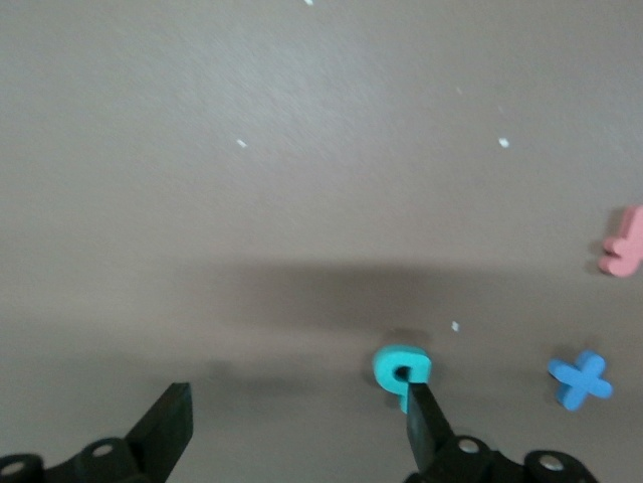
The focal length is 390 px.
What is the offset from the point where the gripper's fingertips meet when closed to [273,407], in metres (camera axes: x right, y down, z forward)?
(-0.015, 0.019, 0.033)

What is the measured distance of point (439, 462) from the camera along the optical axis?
0.099 m

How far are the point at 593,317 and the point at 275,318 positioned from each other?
0.511 feet

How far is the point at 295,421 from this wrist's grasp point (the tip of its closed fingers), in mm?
43

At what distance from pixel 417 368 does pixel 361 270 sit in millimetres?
55

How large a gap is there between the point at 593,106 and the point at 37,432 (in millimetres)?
316

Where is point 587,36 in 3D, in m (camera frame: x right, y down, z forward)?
(0.117, -0.093, 0.172)

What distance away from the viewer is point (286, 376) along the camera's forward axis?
0.195 meters

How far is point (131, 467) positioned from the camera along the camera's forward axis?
0.096 metres

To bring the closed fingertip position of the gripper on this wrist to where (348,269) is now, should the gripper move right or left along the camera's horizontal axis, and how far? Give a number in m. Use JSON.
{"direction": "right", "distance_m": 0.022}

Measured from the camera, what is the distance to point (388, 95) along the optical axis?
176mm

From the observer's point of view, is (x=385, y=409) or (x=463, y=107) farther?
(x=385, y=409)

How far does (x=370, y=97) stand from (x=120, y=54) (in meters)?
0.115

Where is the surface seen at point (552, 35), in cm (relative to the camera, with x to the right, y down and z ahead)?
(10.1, -9.3, 17.2)

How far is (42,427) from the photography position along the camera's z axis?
0.656ft

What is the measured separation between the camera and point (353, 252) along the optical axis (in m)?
0.186

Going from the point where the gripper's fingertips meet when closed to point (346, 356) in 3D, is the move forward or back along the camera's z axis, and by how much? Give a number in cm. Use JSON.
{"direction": "forward", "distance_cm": 2.9}

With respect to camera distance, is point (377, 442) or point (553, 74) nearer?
point (553, 74)

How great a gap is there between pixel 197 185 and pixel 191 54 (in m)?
0.058

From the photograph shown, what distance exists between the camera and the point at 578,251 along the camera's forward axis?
0.606ft

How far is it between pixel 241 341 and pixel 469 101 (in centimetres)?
15.6

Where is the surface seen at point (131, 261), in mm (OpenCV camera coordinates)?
(-94, 7, 188)

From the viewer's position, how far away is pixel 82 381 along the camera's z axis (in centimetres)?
19.6

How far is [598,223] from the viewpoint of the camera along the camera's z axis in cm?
18.3

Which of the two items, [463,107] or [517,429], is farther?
[517,429]
